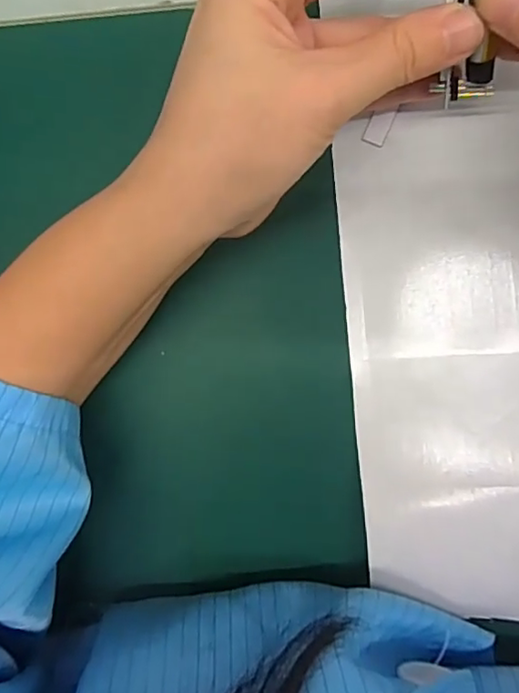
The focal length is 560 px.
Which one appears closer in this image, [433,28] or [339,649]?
[433,28]

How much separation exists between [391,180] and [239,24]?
0.313ft

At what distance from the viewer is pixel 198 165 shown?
15.9 cm

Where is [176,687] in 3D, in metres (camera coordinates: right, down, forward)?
(-0.026, 0.103, 0.189)

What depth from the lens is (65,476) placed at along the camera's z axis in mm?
199

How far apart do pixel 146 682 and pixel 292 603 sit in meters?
0.05

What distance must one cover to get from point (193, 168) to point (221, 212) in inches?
0.65

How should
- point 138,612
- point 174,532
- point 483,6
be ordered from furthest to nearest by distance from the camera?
point 174,532 → point 138,612 → point 483,6

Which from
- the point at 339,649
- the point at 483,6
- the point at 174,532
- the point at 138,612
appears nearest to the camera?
the point at 483,6

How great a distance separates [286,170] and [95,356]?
0.09 m

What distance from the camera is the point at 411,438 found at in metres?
0.23

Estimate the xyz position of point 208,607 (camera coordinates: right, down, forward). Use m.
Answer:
(-0.019, 0.089, 0.211)

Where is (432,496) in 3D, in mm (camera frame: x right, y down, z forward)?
(65, 55, 227)

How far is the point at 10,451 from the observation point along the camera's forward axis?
185mm

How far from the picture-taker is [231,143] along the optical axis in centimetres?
15.6

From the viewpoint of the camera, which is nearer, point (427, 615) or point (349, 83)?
point (349, 83)

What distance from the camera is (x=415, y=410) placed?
228 millimetres

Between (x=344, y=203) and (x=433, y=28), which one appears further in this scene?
(x=344, y=203)

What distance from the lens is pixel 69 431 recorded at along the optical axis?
0.21 m

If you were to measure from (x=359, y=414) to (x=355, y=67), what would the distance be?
13.1 centimetres

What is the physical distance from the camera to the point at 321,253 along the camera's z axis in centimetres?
22.4

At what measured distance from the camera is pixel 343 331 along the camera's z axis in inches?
8.93

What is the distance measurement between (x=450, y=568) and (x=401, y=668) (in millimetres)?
41
